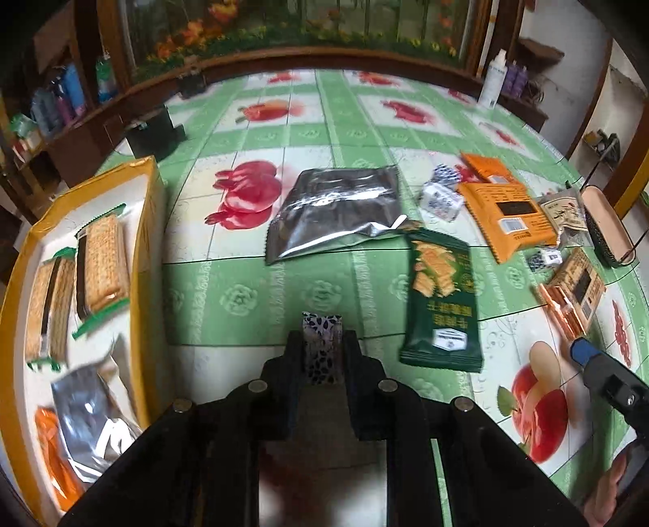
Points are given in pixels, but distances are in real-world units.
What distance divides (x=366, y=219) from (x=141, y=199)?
0.197 meters

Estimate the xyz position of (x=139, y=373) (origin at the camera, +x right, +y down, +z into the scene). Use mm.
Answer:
(-72, 40, 73)

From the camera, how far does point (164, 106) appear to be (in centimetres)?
20.2

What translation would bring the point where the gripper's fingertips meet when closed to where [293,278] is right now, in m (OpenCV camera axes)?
(-0.018, -0.031, 0.021)

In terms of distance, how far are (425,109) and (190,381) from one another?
466mm

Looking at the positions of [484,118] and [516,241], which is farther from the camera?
[484,118]

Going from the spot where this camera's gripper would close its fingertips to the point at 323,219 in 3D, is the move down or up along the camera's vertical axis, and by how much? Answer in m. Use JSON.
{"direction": "up", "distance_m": 0.067}

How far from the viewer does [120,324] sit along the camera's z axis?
0.123 m

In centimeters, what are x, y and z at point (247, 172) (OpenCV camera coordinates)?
(-6.8, -9.2, 20.8)

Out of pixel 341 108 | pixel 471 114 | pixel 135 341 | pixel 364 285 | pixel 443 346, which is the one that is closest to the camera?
pixel 135 341

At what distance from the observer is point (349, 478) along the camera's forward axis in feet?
0.300

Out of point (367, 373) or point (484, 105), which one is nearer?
point (367, 373)

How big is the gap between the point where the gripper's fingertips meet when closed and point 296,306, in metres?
0.025

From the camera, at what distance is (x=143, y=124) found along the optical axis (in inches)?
7.15

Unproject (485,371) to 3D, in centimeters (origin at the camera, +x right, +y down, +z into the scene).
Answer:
(9.9, 6.0, 12.0)

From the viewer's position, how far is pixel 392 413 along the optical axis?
6.6cm

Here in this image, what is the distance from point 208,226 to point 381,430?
0.568 ft

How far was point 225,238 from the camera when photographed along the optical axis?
0.546 ft

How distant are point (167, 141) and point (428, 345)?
1.064 feet

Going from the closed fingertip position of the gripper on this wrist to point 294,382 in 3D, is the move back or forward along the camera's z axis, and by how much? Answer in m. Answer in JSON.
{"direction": "back", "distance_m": 0.046}

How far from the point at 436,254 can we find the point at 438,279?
19mm

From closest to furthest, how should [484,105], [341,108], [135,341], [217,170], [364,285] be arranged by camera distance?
[135,341] → [364,285] → [217,170] → [341,108] → [484,105]

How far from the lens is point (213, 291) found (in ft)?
0.476

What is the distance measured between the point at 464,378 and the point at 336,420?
7.8 centimetres

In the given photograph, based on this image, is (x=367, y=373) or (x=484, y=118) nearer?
(x=367, y=373)

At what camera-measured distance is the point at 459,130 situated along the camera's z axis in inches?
11.60

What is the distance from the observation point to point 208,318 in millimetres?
135
